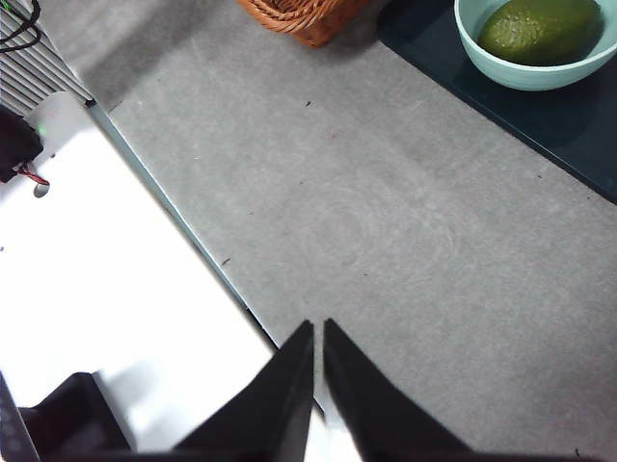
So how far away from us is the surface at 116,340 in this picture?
The scene depth at the surface at 116,340 is 364 mm.
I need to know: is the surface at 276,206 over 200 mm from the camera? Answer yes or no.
yes
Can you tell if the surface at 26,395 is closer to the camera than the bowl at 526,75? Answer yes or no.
no
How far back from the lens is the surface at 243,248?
The distance from the camera to the surface at 243,248 is 361 mm.
